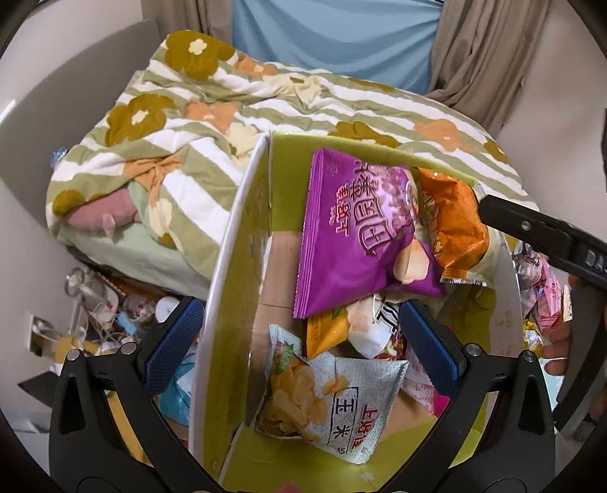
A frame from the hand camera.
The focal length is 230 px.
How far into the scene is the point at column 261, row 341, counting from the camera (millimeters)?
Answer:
216
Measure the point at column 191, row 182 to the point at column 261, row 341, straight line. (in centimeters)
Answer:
42.0
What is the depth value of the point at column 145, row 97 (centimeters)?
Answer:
62.1
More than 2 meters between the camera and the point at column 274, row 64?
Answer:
No.
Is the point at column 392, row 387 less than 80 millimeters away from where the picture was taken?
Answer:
No.
